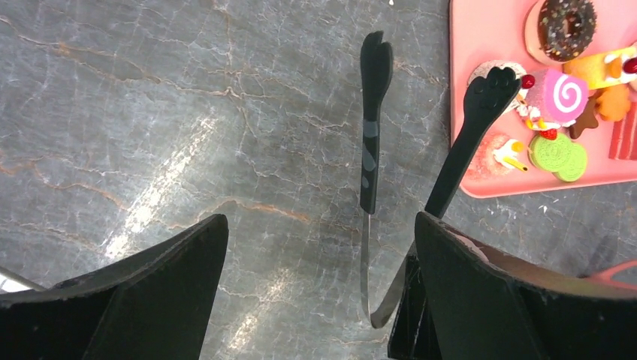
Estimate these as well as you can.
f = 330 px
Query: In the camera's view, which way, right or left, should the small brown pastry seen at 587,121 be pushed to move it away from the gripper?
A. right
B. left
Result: A
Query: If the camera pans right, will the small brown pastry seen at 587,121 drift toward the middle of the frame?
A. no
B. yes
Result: B
